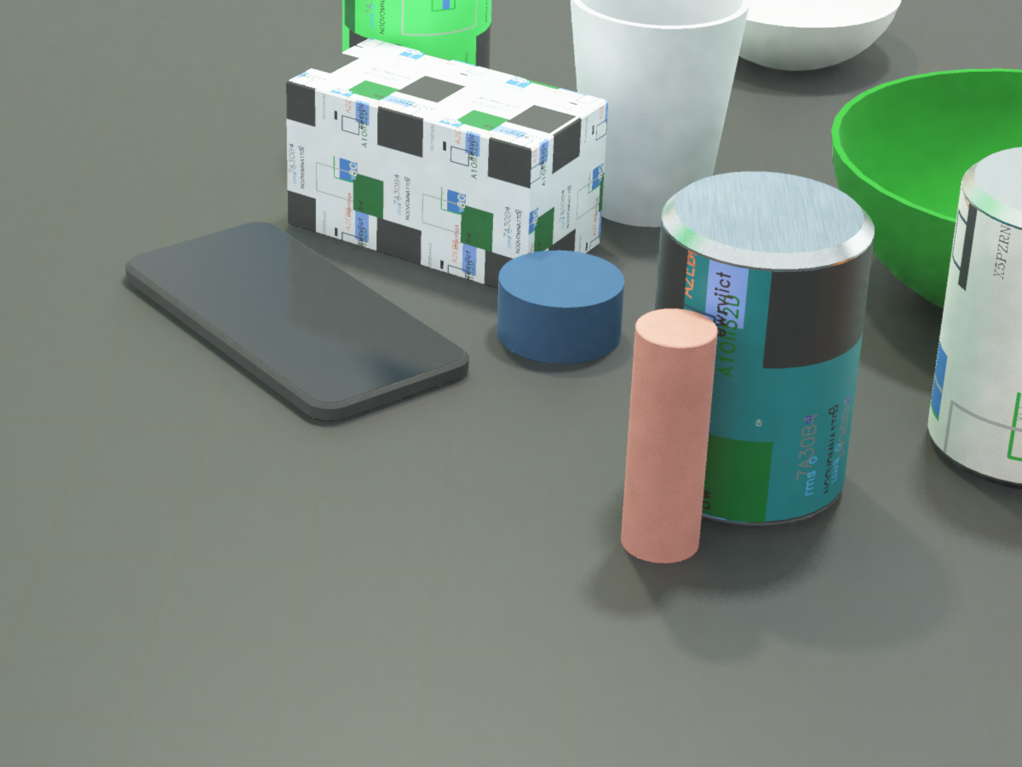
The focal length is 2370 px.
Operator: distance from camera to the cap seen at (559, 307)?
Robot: 93.7 centimetres
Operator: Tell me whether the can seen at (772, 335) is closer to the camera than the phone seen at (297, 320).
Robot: yes
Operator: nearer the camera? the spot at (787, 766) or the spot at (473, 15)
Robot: the spot at (787, 766)
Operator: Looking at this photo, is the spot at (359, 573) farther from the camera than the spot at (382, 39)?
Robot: no
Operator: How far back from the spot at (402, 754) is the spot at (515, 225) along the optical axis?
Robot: 25.5 centimetres
